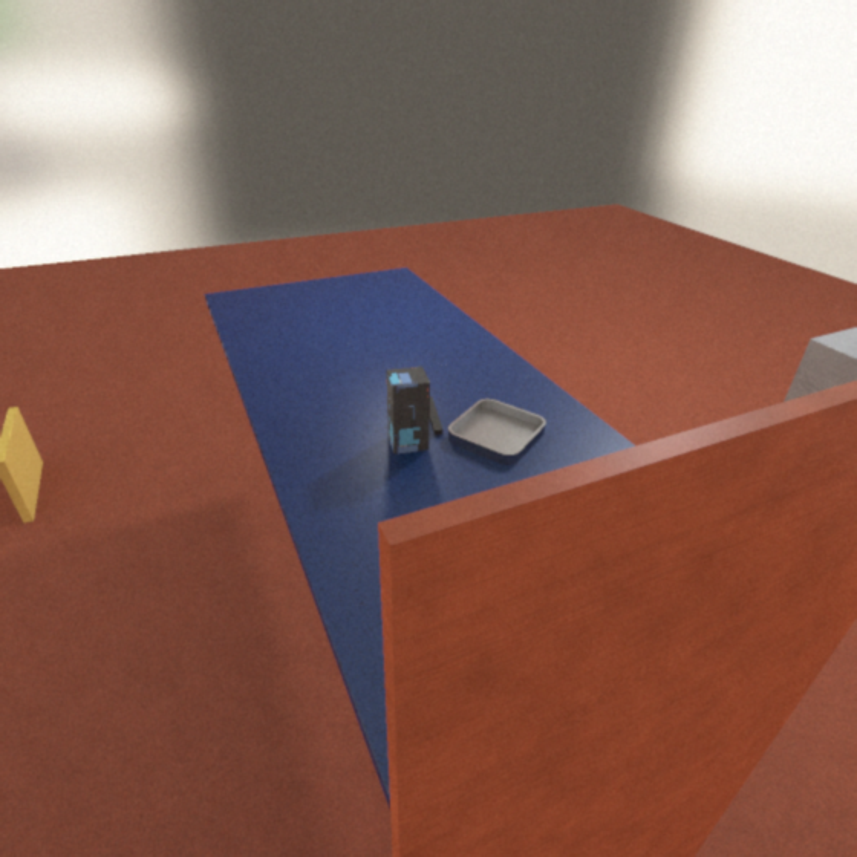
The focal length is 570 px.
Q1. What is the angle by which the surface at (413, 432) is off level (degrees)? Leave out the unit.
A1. 90

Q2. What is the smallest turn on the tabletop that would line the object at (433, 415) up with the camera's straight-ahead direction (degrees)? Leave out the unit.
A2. 10

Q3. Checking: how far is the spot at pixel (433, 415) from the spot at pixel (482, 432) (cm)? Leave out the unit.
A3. 11

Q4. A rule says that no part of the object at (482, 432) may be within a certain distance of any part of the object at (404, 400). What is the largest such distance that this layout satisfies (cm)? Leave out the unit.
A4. 5

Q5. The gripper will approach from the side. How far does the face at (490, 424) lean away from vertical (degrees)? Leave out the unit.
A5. 90

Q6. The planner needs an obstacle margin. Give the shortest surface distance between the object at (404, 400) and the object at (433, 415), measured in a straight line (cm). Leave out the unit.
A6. 2

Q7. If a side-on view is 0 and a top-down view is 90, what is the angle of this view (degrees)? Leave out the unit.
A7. 34

